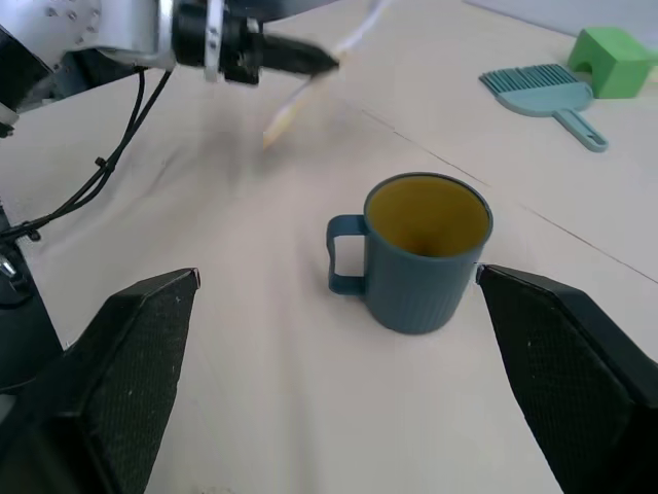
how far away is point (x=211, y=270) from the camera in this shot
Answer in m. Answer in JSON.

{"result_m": 0.346}

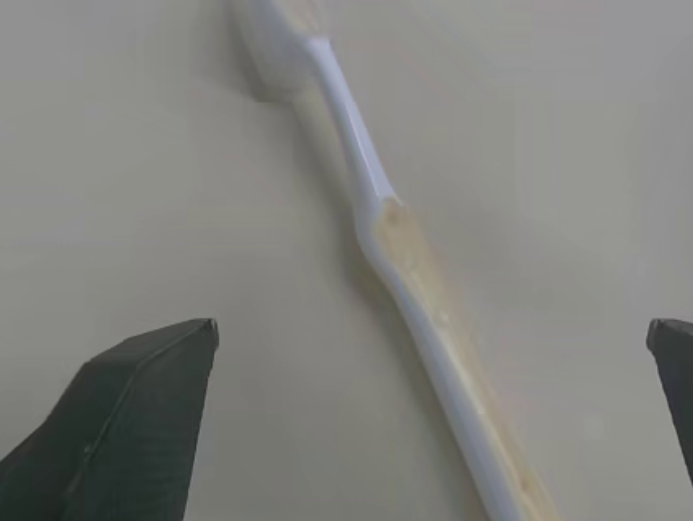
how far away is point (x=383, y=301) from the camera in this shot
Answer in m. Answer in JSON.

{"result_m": 0.139}

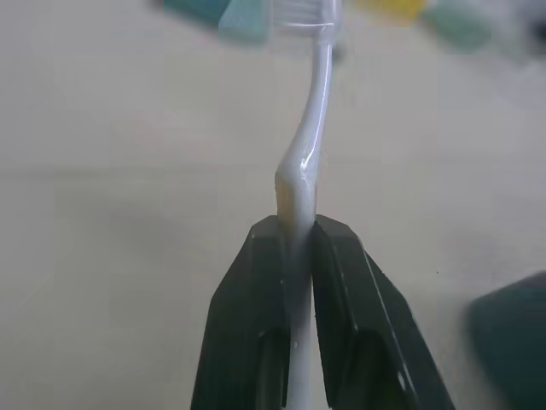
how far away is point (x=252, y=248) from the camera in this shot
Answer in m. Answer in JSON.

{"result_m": 0.071}

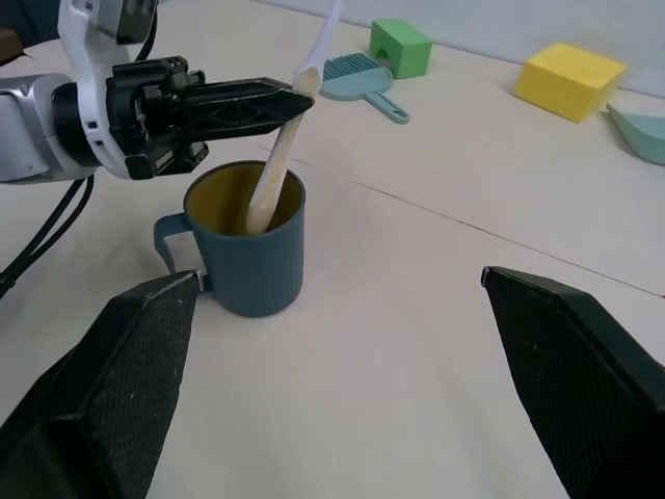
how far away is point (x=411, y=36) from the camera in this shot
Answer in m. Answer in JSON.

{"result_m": 0.571}

